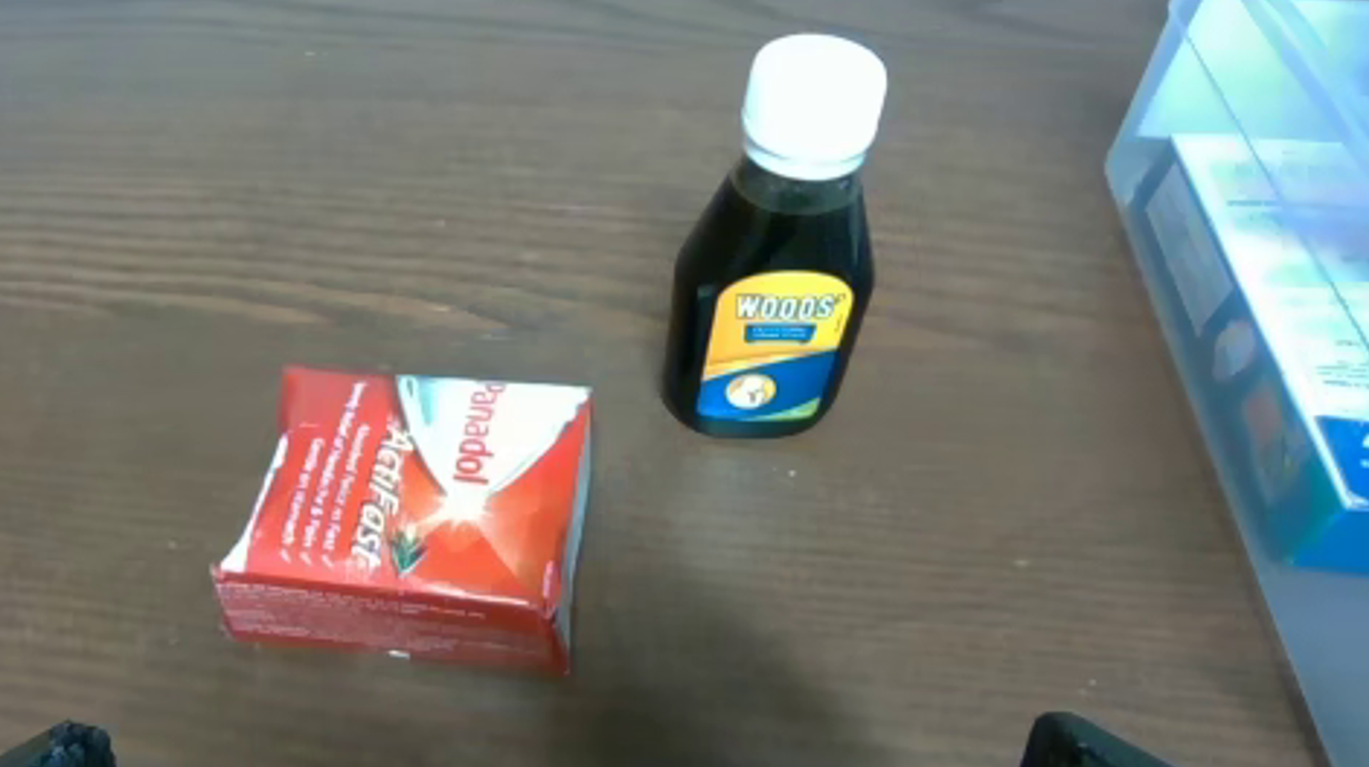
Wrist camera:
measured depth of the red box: 8.8 inches
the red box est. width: 3.1 inches
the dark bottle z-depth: 9.0 inches
